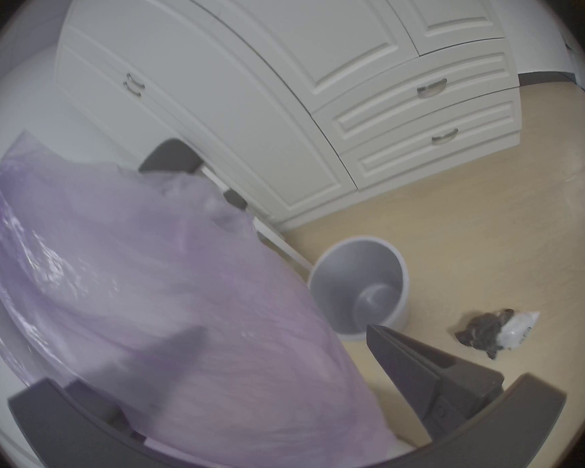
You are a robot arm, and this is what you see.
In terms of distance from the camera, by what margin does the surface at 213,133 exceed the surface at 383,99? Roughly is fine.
Approx. 17 cm

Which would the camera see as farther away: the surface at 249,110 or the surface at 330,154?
The surface at 330,154

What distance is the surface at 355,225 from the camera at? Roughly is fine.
Approx. 74 cm

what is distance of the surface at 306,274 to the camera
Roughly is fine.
Approx. 75 cm

